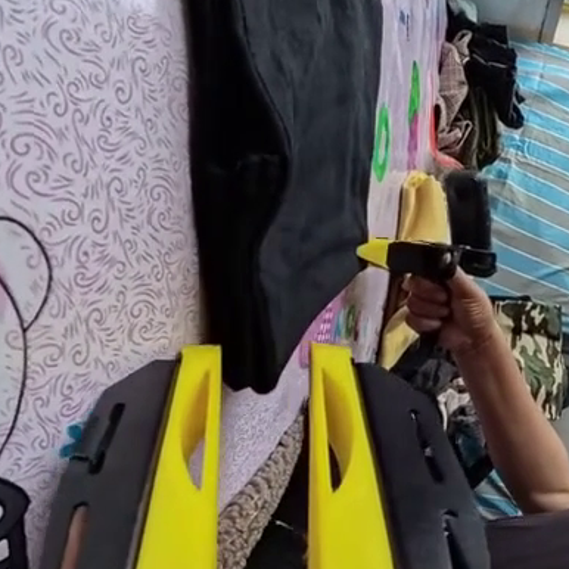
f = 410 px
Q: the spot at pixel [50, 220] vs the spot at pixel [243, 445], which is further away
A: spot at pixel [243, 445]
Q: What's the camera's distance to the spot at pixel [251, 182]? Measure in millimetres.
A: 138
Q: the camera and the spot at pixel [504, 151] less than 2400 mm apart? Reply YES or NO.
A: YES.
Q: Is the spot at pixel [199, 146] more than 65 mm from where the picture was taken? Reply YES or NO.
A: YES.
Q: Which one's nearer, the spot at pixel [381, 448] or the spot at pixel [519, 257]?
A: spot at pixel [381, 448]
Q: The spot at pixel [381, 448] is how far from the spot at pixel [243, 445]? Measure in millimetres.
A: 140
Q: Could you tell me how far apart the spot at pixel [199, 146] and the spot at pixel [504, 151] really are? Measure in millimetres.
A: 1440
